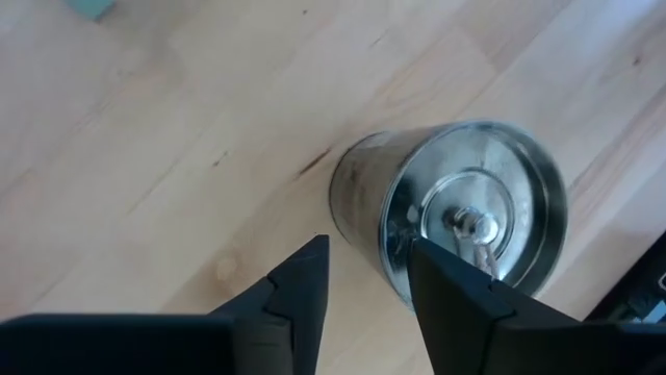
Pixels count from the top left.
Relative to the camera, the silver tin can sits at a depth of 11.9 cm.
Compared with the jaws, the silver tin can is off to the right.
